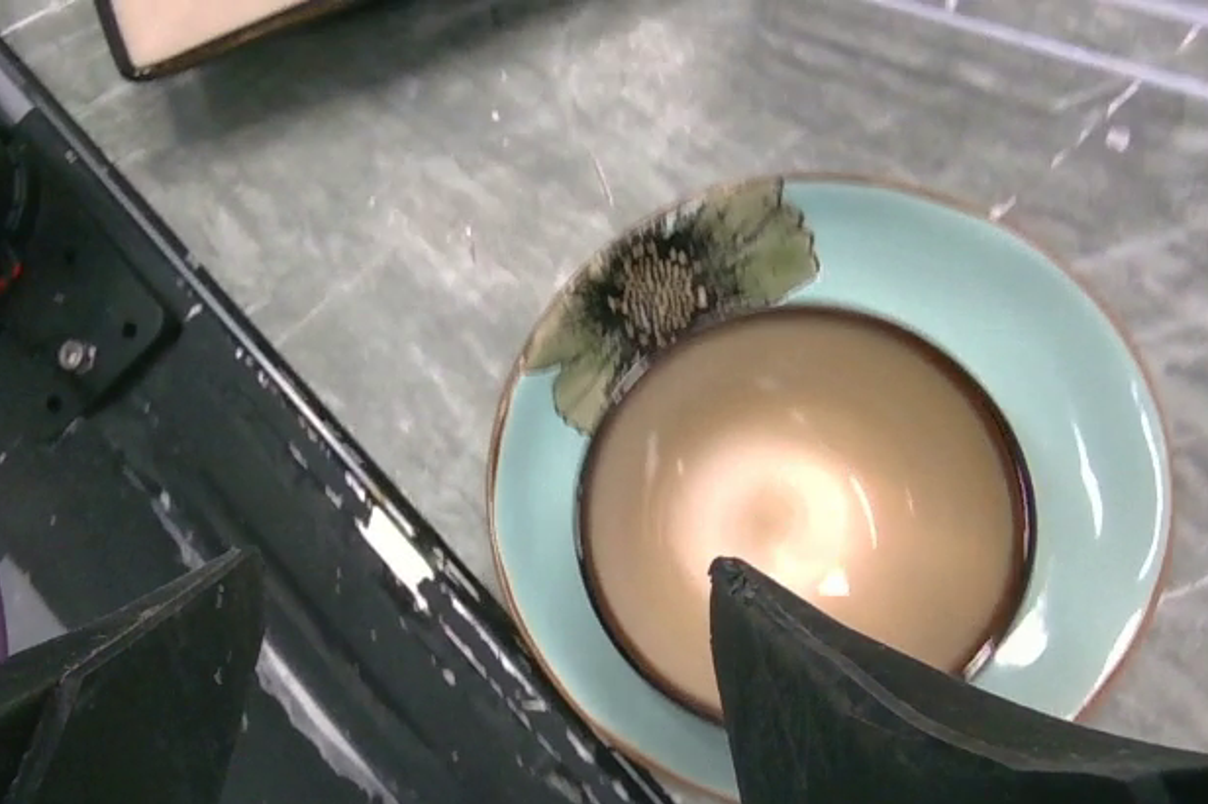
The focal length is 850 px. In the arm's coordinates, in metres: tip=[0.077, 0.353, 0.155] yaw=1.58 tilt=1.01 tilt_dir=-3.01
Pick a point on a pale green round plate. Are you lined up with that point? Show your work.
Pale green round plate: at (869, 246)
Going straight down, the gripper lands at: (575, 574)
Offset right in the image ≈ 0.095 m
Offset up in the image ≈ 0.104 m
Image right, in the arm's axes = (cos(yaw), sin(yaw)) = (cos(1.58), sin(1.58)) = (-0.009, 1.000)
Image up, in the arm's axes = (-sin(yaw), cos(yaw)) = (-1.000, -0.009)
Move = offset right × image right + offset up × image up = 0.095 × (-0.009, 1.000) + 0.104 × (-1.000, -0.009) = (-0.105, 0.094) m
New position = tip + move = (0.077, 0.353) + (-0.105, 0.094) = (-0.028, 0.447) m
Length of the move = √((-0.105)² + 0.094²) = 0.141 m
Lined up (within 0.02 m)? 0.141 ≥ 0.02, so no
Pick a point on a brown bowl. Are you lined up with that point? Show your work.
Brown bowl: at (806, 452)
Going straight down, the gripper lands at: (575, 574)
Offset right in the image ≈ 0.072 m
Offset up in the image ≈ 0.037 m
Image right, in the arm's axes = (cos(yaw), sin(yaw)) = (cos(1.58), sin(1.58)) = (-0.009, 1.000)
Image up, in the arm's axes = (-sin(yaw), cos(yaw)) = (-1.000, -0.009)
Move = offset right × image right + offset up × image up = 0.072 × (-0.009, 1.000) + 0.037 × (-1.000, -0.009) = (-0.038, 0.072) m
New position = tip + move = (0.077, 0.353) + (-0.038, 0.072) = (0.039, 0.425) m
Length of the move = √((-0.038)² + 0.072²) = 0.081 m
Lined up (within 0.02 m)? 0.081 ≥ 0.02, so no
